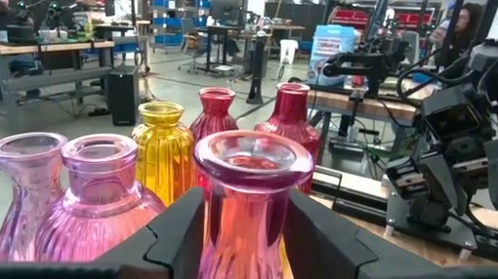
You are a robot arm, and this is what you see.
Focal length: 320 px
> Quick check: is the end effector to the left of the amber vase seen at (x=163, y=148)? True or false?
false
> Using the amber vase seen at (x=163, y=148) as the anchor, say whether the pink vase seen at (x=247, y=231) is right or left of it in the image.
right
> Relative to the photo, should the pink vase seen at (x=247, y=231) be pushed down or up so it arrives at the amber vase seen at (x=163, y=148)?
up
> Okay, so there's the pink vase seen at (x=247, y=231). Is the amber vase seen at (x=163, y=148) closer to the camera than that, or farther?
farther
